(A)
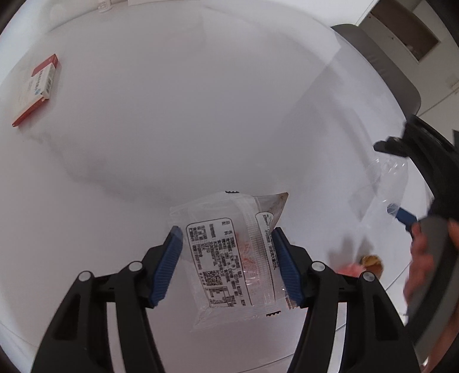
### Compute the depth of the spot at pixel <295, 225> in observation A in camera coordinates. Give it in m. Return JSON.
{"estimate_m": 0.171}

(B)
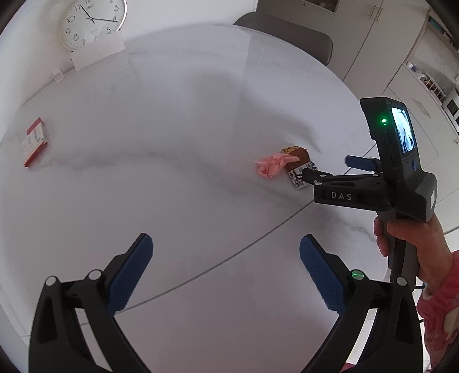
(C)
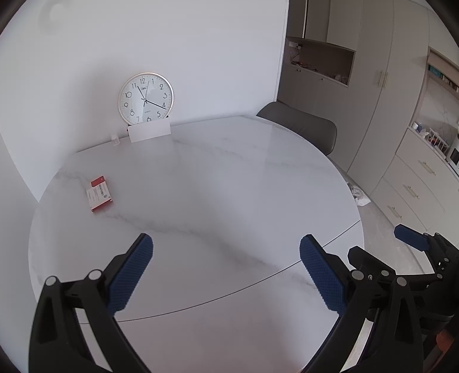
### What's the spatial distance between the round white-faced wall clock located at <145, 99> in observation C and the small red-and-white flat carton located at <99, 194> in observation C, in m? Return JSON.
{"estimate_m": 0.452}

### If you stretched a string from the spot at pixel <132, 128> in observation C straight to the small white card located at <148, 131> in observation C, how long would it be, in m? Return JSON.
{"estimate_m": 0.078}

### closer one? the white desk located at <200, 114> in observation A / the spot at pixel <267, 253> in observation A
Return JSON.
{"estimate": "spot at pixel <267, 253> in observation A"}

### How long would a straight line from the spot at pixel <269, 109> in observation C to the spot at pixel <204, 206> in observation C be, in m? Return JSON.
{"estimate_m": 0.778}

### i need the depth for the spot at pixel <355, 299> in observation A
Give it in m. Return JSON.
{"estimate_m": 0.057}

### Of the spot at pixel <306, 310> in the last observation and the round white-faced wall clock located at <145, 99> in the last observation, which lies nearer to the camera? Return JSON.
{"estimate": "spot at pixel <306, 310> in the last observation"}

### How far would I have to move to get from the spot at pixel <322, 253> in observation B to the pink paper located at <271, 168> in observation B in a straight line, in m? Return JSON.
{"estimate_m": 0.166}

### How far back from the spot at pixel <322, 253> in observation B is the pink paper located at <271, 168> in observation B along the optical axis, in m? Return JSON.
{"estimate_m": 0.155}

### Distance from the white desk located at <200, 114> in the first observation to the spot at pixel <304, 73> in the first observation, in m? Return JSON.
{"estimate_m": 0.200}

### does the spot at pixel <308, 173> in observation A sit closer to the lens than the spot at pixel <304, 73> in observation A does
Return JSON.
{"estimate": true}

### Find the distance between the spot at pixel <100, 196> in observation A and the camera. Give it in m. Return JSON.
{"estimate_m": 0.138}

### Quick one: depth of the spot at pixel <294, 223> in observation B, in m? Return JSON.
{"estimate_m": 0.229}

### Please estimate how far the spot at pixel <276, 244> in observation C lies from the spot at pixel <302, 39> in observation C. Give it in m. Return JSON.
{"estimate_m": 2.757}

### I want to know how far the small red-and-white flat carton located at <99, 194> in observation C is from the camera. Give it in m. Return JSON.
{"estimate_m": 0.470}

